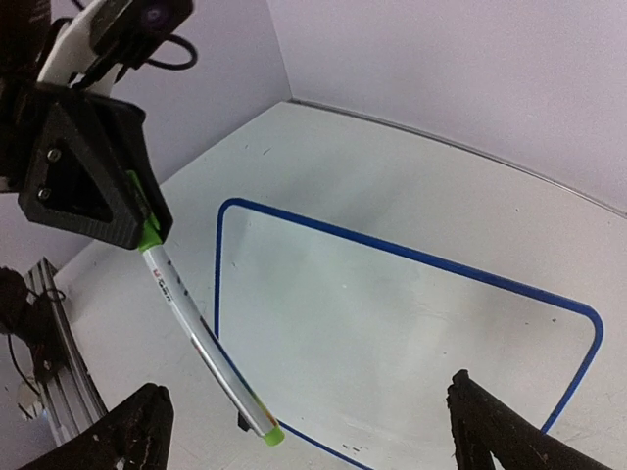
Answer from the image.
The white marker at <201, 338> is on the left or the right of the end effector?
I'm going with left.
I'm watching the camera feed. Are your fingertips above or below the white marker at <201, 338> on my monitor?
In the image, the fingertips are below the white marker at <201, 338>.
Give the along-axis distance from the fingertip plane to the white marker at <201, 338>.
It's 35 mm.
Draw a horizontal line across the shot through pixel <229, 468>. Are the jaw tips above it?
Yes.
